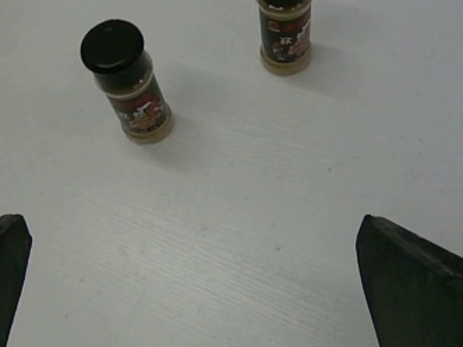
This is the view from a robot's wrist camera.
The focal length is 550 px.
estimated width of the small black-capped spice jar at 115,55 ... 34 millimeters
